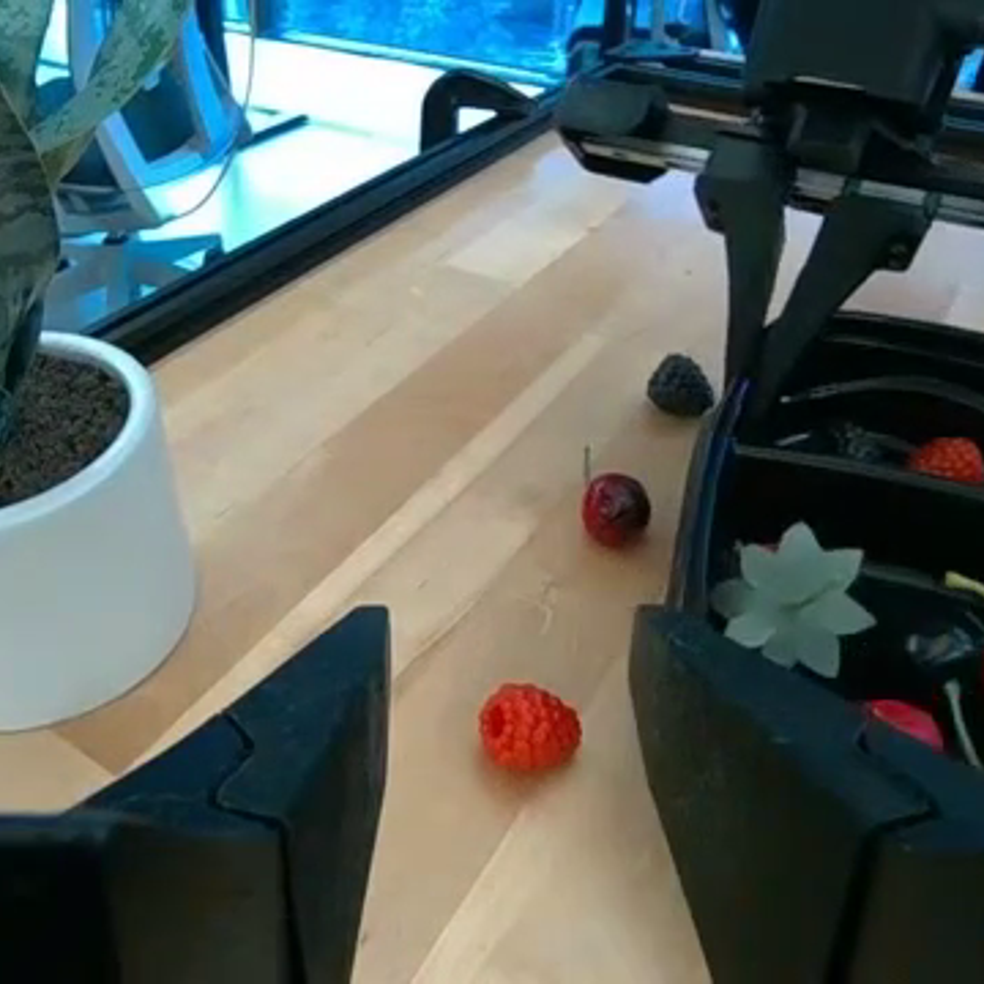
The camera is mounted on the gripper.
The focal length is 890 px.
**Before I do anything, I need to know how wide the cherry is. Use m. A rough figure will do.**
0.02 metres

**Give me the range from the camera to the raspberry. Use m. A rough figure will do.**
0.23 metres

**What's the actual width across the raspberry? Use m. A rough figure will do.**
0.03 metres

**Range to the blackberry? Use m. A rough figure will do.**
0.36 metres

**What is the Euclidean distance between the cherry at [619, 507] and the blackberry at [681, 386]? Use m. A rough figure will do.**
0.08 metres

